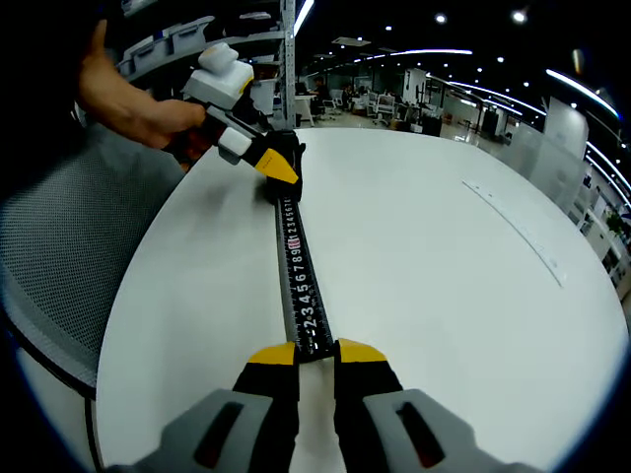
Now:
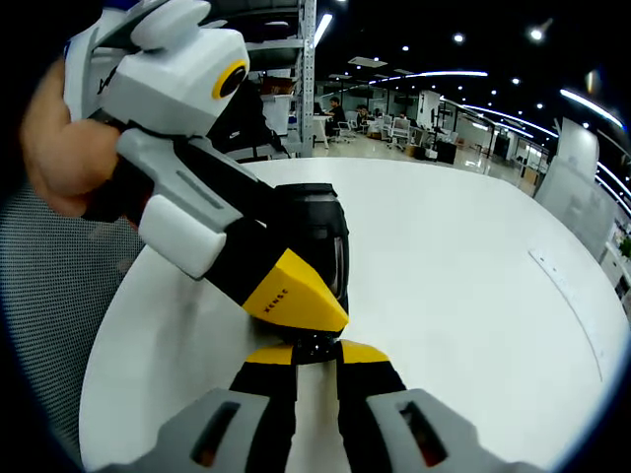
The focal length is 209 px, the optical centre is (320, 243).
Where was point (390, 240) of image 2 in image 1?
[339, 169]
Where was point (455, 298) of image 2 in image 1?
[378, 193]
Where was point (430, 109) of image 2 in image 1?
[415, 86]
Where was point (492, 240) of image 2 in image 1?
[426, 173]
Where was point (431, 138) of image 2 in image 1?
[416, 113]
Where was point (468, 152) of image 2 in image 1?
[457, 127]
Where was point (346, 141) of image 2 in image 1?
[332, 118]
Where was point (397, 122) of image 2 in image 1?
[382, 99]
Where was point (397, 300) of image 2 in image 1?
[337, 192]
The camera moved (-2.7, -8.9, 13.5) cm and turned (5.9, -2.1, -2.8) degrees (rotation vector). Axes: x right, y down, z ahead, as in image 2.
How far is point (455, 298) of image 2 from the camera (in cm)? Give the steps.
In image 1: (378, 193)
Lens distortion: too large to triangulate
Estimated depth ≈ 16.1 cm
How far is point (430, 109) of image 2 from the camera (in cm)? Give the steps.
In image 1: (415, 86)
Lens distortion: too large to triangulate
Estimated depth ≈ 419.9 cm
